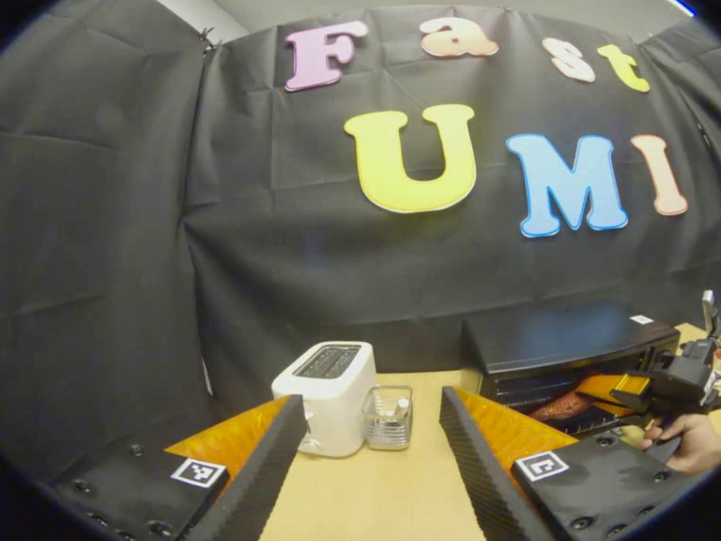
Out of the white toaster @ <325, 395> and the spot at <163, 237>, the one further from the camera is the spot at <163, 237>.
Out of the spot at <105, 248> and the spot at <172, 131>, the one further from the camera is the spot at <172, 131>.
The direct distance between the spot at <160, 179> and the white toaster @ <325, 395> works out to 27.7 inches.
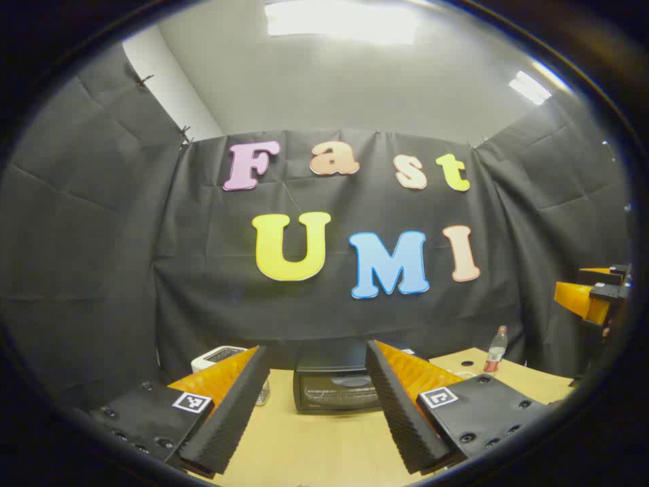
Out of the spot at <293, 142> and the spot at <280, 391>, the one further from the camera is the spot at <293, 142>.
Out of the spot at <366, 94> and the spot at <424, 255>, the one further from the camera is the spot at <366, 94>.
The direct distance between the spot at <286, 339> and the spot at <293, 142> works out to 45.9 inches.
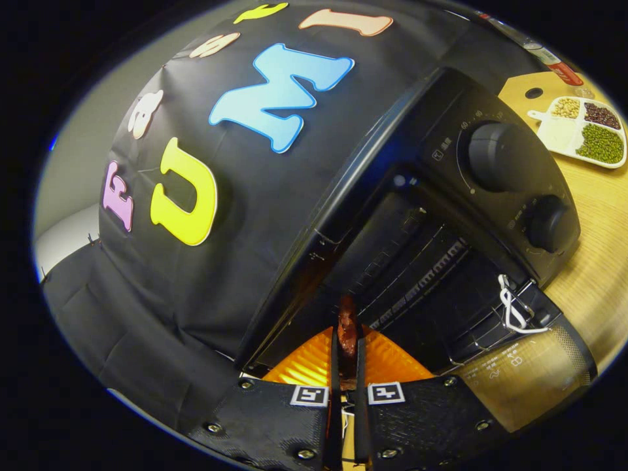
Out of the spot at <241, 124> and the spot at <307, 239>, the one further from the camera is the spot at <241, 124>.
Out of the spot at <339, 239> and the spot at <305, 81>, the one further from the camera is the spot at <305, 81>.
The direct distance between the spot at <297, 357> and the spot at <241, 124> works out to 19.9 inches.
